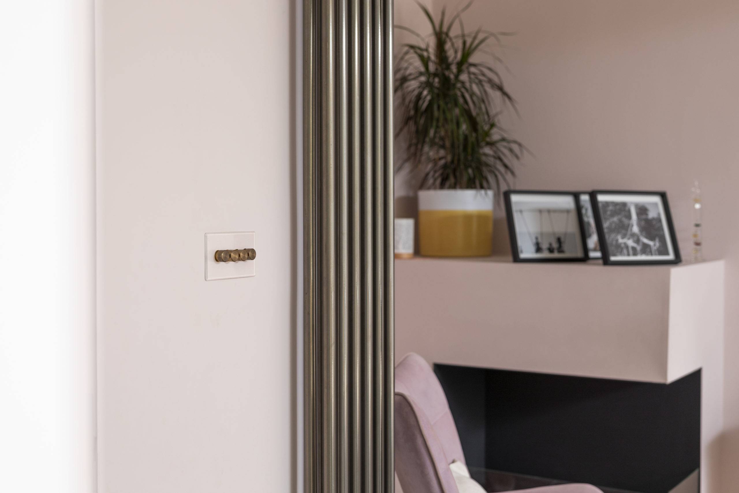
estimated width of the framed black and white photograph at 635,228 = 0.3 m
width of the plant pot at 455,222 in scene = 0.2 m
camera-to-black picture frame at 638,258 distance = 3.3 m
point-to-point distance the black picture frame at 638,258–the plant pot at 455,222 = 0.6 m
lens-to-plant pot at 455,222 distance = 3.6 m
